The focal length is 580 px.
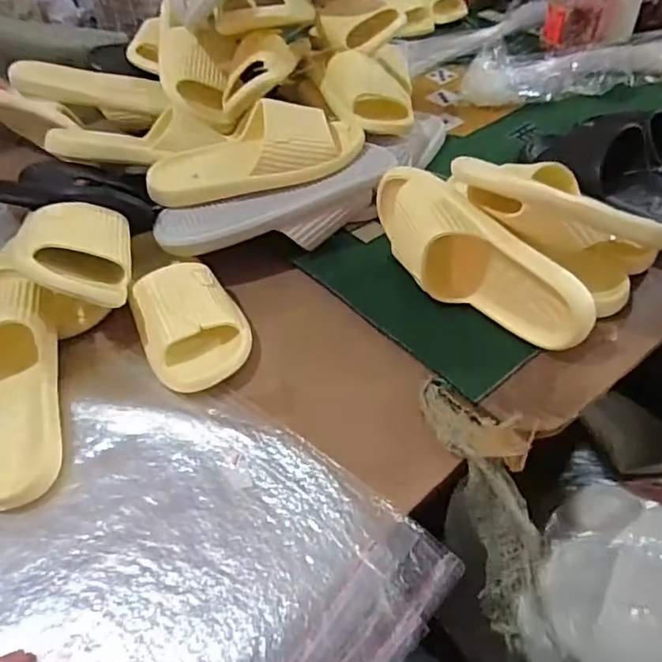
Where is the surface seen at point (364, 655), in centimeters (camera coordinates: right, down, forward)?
(2.4, 22.9, 40.9)

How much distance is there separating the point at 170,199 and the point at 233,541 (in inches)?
15.11

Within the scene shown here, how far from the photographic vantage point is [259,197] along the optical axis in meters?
0.65

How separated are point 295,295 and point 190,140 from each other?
0.807ft

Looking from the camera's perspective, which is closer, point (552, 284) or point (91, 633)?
point (91, 633)

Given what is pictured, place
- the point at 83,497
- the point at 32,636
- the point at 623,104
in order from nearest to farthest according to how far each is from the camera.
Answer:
the point at 32,636 → the point at 83,497 → the point at 623,104

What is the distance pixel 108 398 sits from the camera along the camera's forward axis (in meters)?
0.55

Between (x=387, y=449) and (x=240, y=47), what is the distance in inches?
22.94

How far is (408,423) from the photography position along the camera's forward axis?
51.5 centimetres

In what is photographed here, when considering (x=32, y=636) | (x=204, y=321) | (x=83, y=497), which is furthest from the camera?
(x=204, y=321)

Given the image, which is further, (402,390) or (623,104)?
(623,104)

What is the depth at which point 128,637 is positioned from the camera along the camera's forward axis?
0.41 m

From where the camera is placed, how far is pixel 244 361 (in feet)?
1.89

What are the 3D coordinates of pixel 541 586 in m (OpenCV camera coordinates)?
(0.180, 0.218, 0.493)

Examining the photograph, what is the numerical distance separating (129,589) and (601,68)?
970mm

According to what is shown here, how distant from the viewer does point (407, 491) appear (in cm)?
47.6

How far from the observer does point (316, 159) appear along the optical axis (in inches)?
25.18

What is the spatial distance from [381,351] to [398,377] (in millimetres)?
36

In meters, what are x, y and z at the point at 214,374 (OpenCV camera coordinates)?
(-0.113, 0.043, 0.563)

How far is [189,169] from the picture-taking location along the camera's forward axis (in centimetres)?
65.6

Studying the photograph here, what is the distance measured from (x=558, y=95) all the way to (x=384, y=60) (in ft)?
0.94

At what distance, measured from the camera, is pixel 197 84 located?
2.596ft
